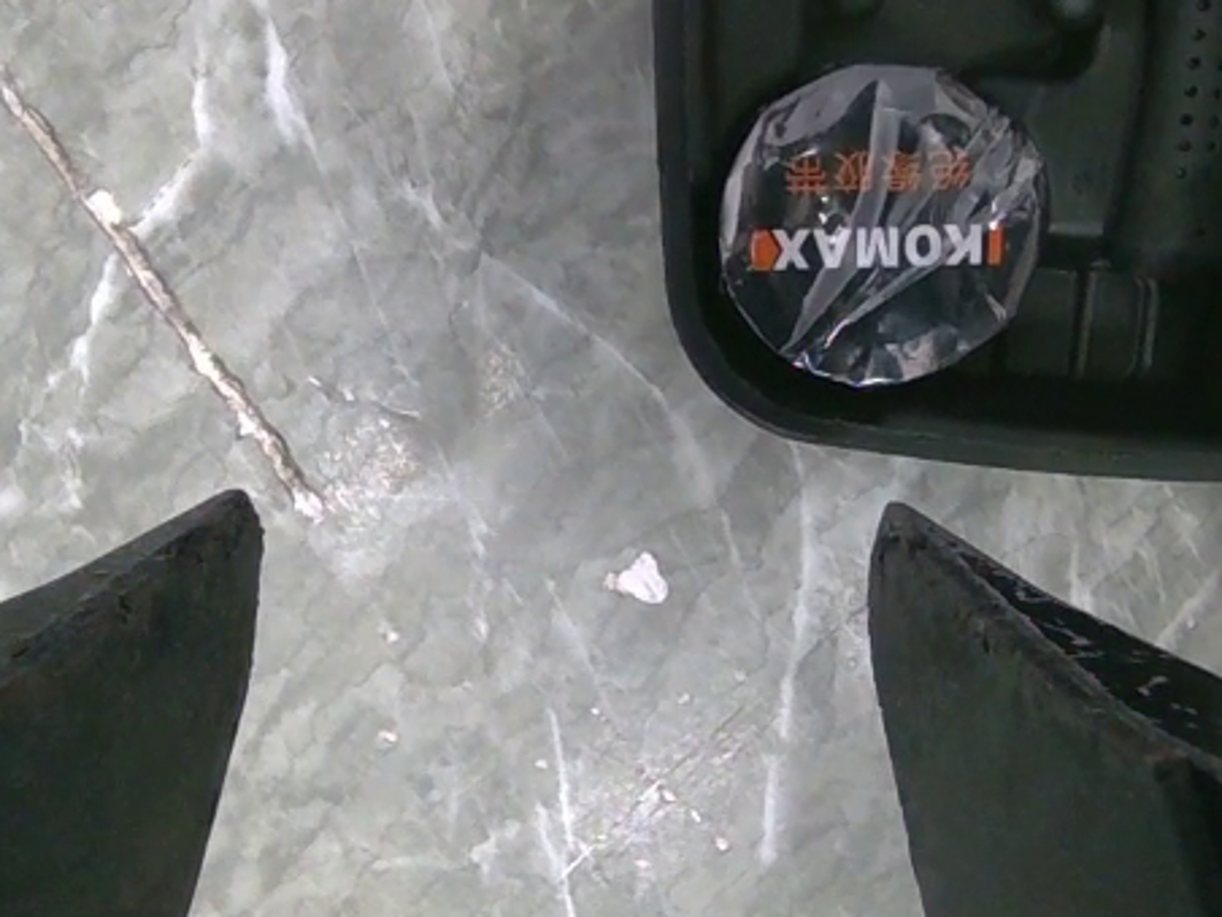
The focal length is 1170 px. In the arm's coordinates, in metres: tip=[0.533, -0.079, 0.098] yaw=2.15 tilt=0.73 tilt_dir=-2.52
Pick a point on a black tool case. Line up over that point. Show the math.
Black tool case: at (1190, 104)
Where the gripper would land: (594, 409)
Error right in the image ≈ 0.100 m
Error up in the image ≈ 0.058 m
Image right, in the arm's axes = (cos(yaw), sin(yaw)) = (cos(2.15), sin(2.15)) = (-0.547, 0.837)
Image up, in the arm's axes = (-sin(yaw), cos(yaw)) = (-0.837, -0.547)
Move = error right × image right + error up × image up = 0.100 × (-0.547, 0.837) + 0.058 × (-0.837, -0.547) = (-0.103, 0.052) m
Goal = tip + move = (0.533, -0.079) + (-0.103, 0.052) = (0.430, -0.027) m
Length of the move = √((-0.103)² + 0.052²) = 0.115 m
Lined up to begin with (within 0.02 m)? 0.115 ≥ 0.02, so no
